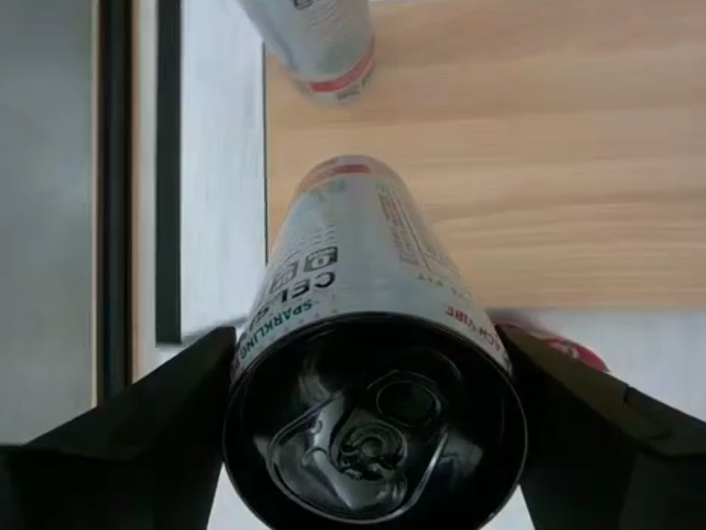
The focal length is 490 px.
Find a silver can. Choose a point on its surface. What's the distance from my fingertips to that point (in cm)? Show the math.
Where the fingertips would meet: pixel (351, 347), depth: about 11.0 cm
Silver can: pixel (366, 312), depth: about 8.1 cm
Ahead = object depth - fingertip depth = 8.1 - 11.0 = -2.9 cm
Right of the fingertips: about 0.0 cm
Down from the fingertips: about -1.1 cm
Straight-line distance = sqrt(ahead^2 + right^2 + down^2) = sqrt((-2.9)^2 + 0.0^2 + (-1.1)^2) = 3.1 cm
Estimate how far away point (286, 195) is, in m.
0.32
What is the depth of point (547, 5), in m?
0.28
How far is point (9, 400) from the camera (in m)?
1.40
